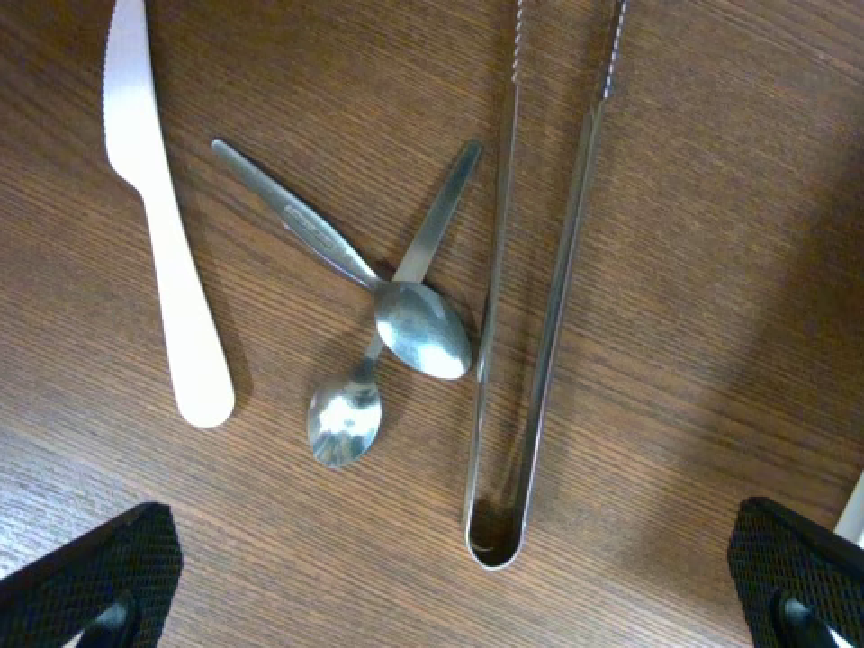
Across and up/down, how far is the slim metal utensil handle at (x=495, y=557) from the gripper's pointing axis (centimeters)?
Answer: Shift 1.5 centimeters right and 11.0 centimeters down.
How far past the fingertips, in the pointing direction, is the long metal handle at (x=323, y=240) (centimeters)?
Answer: Roughly 14.9 centimeters.
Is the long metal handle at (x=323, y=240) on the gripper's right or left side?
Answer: My answer: left.
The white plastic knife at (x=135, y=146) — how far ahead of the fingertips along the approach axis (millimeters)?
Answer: Still 163 millimeters.
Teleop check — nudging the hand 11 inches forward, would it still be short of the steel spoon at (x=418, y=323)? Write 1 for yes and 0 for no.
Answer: 0
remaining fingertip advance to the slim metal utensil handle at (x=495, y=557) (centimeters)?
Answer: Something like 9.5 centimeters.
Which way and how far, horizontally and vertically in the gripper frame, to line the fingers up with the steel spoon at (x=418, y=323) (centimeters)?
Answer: The gripper should go 1.4 centimeters left and 2.4 centimeters down.
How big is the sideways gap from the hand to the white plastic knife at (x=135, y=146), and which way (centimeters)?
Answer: That's 12.5 centimeters left.
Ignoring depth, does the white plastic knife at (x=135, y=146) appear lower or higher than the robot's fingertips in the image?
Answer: In the image, the white plastic knife at (x=135, y=146) appears higher than the robot's fingertips.
